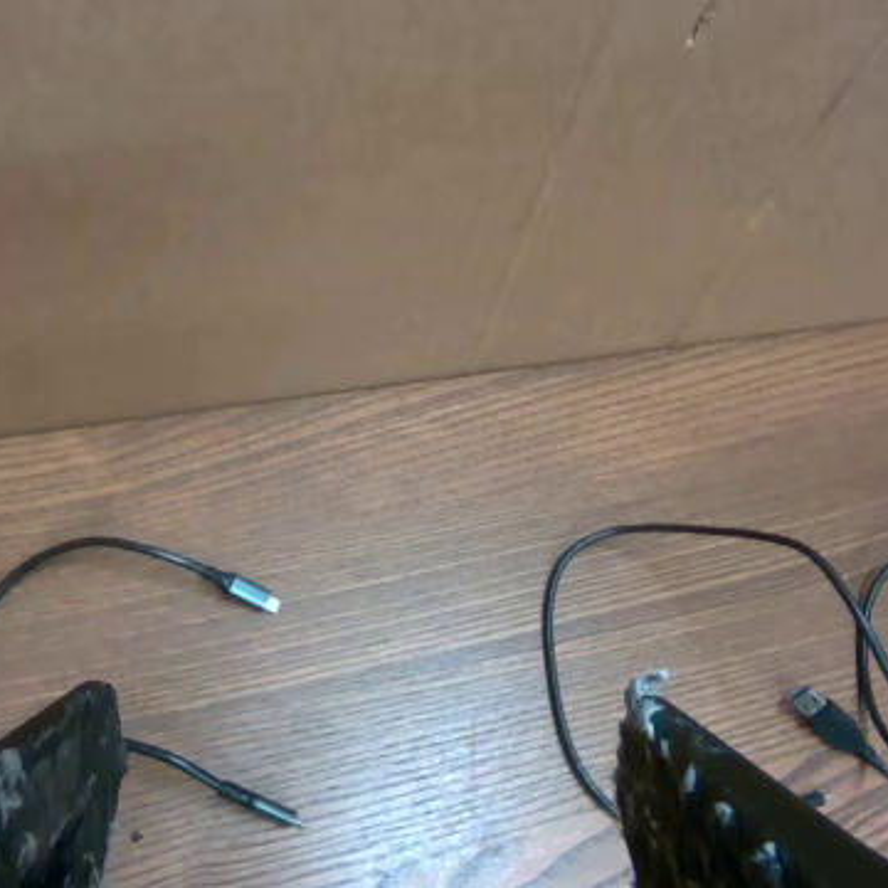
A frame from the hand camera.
Operator: Tell me whether the plain brown board at <329, 171> is left or right of the end effector.
(A) left
(B) right
Robot: A
Operator: Report the plain brown board at <329, 171>'s offset above or below the gripper's aim line in the gripper frame.
(A) up 0.027 meters
(B) down 0.027 meters
Robot: A
Operator: what's the forward distance to the plain brown board at <329, 171> from the fingertips along the tool axis
(A) 0.287 meters
(B) 0.414 meters
Robot: A
